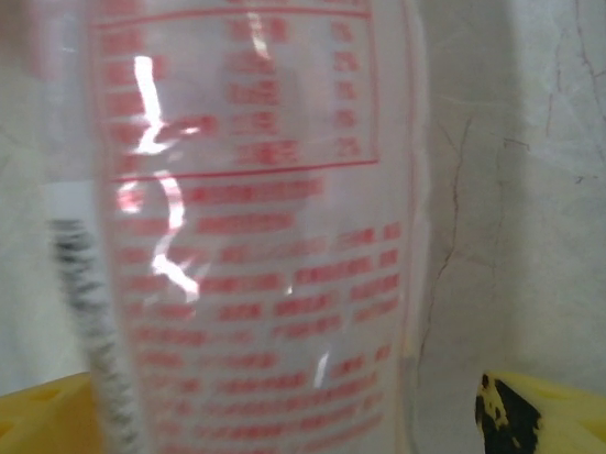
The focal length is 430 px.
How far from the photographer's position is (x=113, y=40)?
41mm

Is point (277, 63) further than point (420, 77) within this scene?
No

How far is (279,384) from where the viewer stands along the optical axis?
0.148ft

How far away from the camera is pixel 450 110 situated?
0.279 ft

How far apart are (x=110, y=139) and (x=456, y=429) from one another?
0.331ft

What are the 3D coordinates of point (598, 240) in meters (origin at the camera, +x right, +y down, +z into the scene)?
(0.058, 0.003, 0.087)

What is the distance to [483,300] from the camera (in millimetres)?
94

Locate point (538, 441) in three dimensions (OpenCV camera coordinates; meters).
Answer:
(0.039, 0.036, 0.073)

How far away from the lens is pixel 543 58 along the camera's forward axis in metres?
0.080

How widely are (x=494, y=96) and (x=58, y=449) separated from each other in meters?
0.101

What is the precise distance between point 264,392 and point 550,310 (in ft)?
0.241

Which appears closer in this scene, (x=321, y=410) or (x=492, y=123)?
(x=321, y=410)

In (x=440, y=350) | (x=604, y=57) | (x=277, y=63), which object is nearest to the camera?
(x=277, y=63)

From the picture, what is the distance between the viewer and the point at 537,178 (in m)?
0.086

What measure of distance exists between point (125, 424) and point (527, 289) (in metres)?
0.081

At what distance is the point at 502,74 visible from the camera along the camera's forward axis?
0.082 m

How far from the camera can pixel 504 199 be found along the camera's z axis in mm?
88

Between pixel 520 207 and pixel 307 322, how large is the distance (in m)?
0.063

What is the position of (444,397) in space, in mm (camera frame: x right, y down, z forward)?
(33, 40, 102)

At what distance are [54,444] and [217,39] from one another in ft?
0.232

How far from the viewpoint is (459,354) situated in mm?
98

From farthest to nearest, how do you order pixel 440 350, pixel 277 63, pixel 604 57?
pixel 440 350 > pixel 604 57 > pixel 277 63

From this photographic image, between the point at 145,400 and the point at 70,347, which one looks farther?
the point at 70,347
